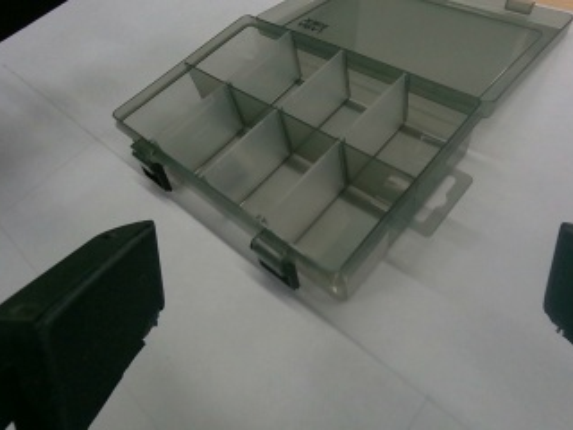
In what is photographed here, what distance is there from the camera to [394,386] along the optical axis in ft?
0.584

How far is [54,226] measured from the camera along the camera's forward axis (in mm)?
284

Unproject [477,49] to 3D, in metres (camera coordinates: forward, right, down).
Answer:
(0.285, 0.146, -0.126)

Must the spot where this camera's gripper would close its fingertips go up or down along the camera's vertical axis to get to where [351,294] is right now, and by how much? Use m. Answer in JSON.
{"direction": "down", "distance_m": 0.036}

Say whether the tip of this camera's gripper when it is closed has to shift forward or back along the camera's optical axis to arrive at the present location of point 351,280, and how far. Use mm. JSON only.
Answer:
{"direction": "forward", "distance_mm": 87}

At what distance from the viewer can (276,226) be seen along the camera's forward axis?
0.669ft

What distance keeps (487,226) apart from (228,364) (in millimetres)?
158

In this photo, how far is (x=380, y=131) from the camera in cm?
24.0

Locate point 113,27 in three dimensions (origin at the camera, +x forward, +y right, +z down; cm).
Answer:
(42.0, -18.0, -19.6)

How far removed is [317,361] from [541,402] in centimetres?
10.1

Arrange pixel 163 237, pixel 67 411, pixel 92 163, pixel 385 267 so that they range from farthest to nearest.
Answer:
pixel 92 163 → pixel 163 237 → pixel 385 267 → pixel 67 411

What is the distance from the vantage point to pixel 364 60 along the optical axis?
245 millimetres

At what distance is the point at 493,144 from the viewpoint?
0.236m

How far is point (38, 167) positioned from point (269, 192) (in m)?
0.199

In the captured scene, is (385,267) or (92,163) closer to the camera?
(385,267)

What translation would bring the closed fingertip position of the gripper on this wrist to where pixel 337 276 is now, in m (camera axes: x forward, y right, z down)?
(0.058, 0.005, 0.021)

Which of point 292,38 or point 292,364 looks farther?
point 292,38

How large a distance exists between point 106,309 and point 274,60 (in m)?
0.245

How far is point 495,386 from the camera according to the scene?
0.168 m

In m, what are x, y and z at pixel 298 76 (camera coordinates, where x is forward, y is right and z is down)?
(0.303, 0.010, -0.108)

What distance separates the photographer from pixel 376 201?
0.229m

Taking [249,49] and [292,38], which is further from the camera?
[249,49]

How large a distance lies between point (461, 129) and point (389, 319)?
4.13 inches

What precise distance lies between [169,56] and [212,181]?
20.5 cm

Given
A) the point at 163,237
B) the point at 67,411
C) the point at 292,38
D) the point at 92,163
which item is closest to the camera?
the point at 67,411

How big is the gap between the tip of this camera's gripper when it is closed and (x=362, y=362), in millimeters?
102

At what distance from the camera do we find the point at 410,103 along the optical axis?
25.0 cm
